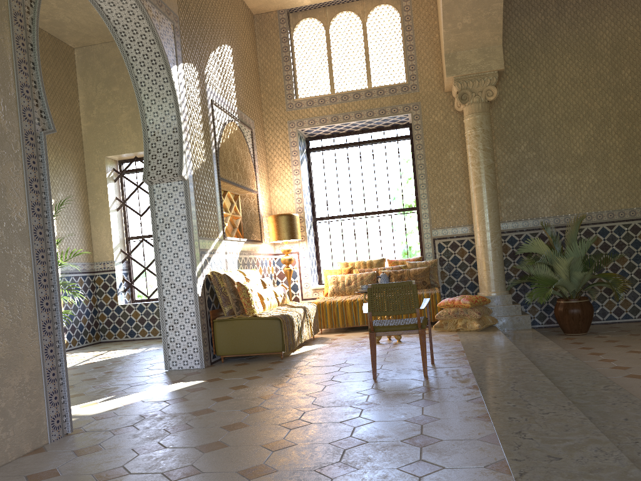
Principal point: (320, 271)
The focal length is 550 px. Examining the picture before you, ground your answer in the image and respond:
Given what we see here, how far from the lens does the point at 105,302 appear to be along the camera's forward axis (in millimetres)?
14926

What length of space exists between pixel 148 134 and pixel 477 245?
23.8 feet

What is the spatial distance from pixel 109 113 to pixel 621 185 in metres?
12.8

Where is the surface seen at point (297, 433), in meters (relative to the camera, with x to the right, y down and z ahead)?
(-0.21, 1.46, 5.01)

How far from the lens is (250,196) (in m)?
12.7

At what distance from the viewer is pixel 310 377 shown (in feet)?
24.8

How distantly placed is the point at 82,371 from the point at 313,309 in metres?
4.57

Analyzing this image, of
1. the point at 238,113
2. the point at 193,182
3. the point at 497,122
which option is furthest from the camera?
the point at 497,122

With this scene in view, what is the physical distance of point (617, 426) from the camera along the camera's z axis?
4.95 metres

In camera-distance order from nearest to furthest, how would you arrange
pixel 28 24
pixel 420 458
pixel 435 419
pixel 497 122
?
pixel 420 458, pixel 435 419, pixel 28 24, pixel 497 122

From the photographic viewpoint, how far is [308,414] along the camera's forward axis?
18.5 ft

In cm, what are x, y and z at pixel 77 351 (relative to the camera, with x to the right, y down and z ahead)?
(-587, 193, 1338)

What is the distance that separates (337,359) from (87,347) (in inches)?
324

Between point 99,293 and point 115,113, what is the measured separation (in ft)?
15.9

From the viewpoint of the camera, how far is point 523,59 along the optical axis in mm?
12754

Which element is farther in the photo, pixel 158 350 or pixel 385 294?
pixel 158 350

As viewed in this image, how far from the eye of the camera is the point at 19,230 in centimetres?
527

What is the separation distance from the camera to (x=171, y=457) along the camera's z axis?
4.63 m

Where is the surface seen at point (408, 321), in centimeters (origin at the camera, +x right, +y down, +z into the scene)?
(118, 67, 742)

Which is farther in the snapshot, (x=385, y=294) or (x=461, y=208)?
(x=461, y=208)

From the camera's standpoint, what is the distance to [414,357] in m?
8.38

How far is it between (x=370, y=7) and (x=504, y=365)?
10.1 m

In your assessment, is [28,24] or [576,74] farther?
[576,74]
